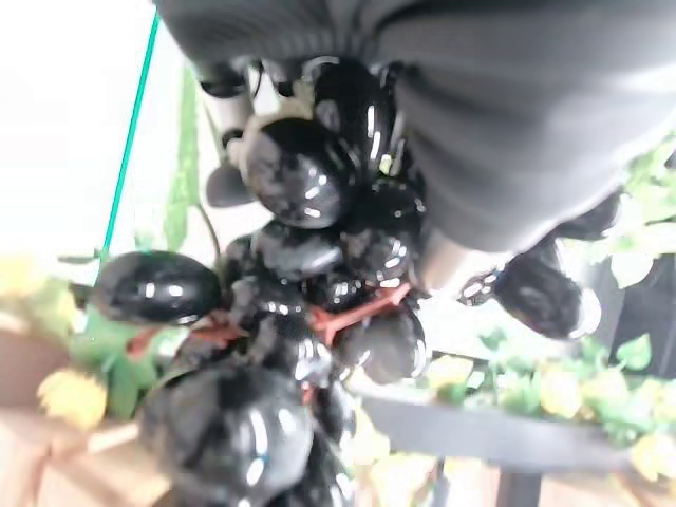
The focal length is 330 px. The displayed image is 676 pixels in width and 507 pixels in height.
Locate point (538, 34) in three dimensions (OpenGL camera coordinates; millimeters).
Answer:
(20, 25, -35)

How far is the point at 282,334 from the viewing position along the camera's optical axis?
0.241 feet

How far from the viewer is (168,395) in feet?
0.20

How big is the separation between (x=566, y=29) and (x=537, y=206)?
24 millimetres

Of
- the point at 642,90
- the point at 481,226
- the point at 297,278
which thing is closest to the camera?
the point at 642,90

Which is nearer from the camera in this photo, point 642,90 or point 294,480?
point 642,90

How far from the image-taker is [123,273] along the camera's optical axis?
0.248ft

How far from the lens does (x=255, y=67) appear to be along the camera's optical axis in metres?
0.10

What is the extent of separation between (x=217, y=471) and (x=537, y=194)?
0.218 ft

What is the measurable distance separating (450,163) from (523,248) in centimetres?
2.3

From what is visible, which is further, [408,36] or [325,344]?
[325,344]

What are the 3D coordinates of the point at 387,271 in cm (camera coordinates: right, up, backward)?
(1.0, 0.0, -7.6)

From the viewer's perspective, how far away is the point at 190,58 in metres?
0.07

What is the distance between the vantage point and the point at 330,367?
0.09 m

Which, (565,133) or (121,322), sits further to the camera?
(121,322)

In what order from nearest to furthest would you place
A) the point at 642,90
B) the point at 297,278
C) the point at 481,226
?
the point at 642,90
the point at 481,226
the point at 297,278

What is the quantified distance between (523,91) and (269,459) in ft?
0.22

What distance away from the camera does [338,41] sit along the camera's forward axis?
0.06 m

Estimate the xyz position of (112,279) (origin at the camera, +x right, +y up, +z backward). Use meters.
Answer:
(-0.053, -0.002, -0.075)

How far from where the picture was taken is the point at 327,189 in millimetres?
68

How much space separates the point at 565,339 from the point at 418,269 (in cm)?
5.0

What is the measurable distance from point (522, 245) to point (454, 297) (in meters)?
0.03

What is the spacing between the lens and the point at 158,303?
0.253 feet
